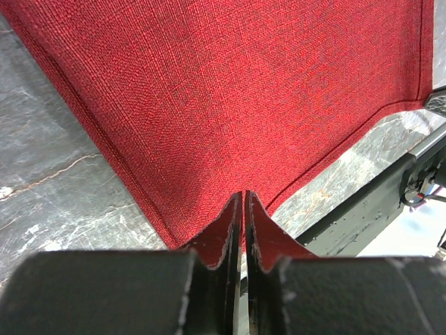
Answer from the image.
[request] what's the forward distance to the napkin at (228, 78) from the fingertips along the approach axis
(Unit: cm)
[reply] 4.4
